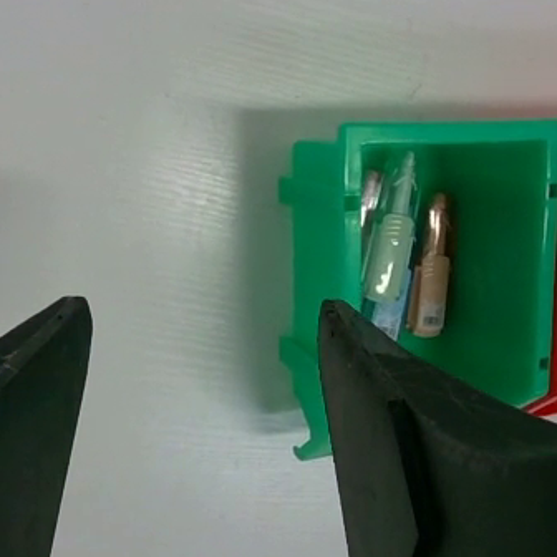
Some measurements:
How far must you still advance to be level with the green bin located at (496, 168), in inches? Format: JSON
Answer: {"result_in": 6.2}
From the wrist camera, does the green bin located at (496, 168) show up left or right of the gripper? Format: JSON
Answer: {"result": "right"}
